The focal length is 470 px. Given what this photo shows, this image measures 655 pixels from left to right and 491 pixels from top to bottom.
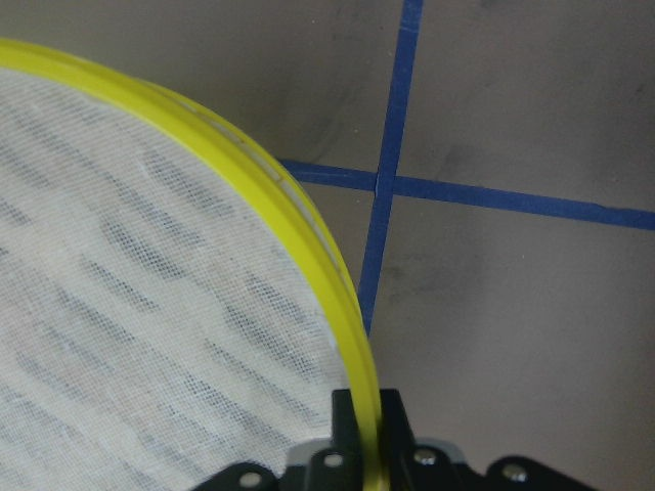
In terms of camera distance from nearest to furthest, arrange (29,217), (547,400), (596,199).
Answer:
(29,217) < (596,199) < (547,400)

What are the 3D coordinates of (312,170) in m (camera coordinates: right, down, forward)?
(-0.011, -0.038, 0.247)

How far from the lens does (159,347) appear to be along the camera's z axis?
163 mm

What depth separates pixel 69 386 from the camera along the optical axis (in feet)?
0.554

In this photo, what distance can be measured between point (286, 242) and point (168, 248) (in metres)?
0.052

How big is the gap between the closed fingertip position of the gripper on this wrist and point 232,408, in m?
0.047

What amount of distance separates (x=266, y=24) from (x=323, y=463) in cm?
20.4

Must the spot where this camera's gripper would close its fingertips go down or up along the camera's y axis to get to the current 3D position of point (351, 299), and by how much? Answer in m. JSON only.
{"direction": "up", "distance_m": 0.044}

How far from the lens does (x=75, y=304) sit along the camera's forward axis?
16.1cm

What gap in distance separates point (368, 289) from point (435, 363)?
0.058 meters

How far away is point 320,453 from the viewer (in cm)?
11.5

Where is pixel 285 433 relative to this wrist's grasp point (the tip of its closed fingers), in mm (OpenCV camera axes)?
(-28, 7, 8)

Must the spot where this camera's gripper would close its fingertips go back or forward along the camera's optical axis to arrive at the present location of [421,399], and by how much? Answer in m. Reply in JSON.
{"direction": "forward", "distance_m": 0.113}

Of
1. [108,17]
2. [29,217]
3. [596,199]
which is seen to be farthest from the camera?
[596,199]

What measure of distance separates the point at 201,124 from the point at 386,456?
4.20 inches

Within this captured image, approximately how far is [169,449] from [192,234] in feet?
0.266

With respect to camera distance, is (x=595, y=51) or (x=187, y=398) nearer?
(x=187, y=398)

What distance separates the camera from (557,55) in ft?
0.791

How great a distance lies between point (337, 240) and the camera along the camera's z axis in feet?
0.833

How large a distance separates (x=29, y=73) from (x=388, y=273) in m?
0.185

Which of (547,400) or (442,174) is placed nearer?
(442,174)

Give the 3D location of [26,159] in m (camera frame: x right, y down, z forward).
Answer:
(-0.096, -0.026, 0.147)

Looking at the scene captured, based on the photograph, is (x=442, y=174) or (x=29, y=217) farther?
(x=442, y=174)

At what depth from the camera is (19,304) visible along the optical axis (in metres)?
0.161

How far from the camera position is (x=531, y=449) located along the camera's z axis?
0.281 m

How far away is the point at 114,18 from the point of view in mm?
231

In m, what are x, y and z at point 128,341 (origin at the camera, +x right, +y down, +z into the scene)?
(-0.071, 0.034, 0.164)
